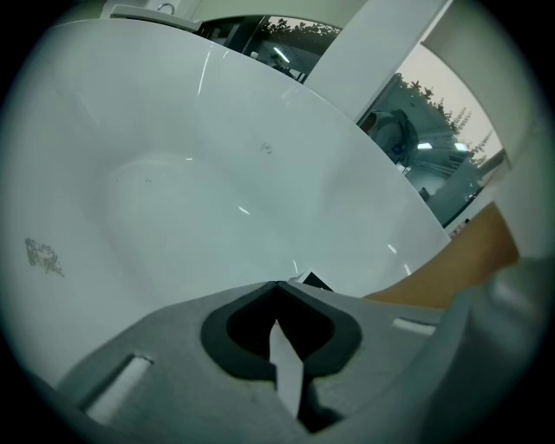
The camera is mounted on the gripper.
**Question:** How far away does pixel (310,117) sit from the point where this was shot?
**Answer:** The depth of pixel (310,117) is 28.8cm.

**Question:** How far away does pixel (393,231) sit from the point where this was shot?
**Answer:** The depth of pixel (393,231) is 29.7cm.

**Question:** How far away does pixel (377,199) sit from the point where this was shot?
**Answer:** The depth of pixel (377,199) is 29.2cm.

**Question:** How far away does pixel (391,164) sit from the point where this was shot?
**Answer:** The depth of pixel (391,164) is 24.7cm.

**Question:** How far away does pixel (336,170) sit from the point where this was shot?
**Answer:** The depth of pixel (336,170) is 31.5cm.

**Question:** How far away does pixel (322,219) sit from the point where this was shot?
**Answer:** The depth of pixel (322,219) is 38.1cm.

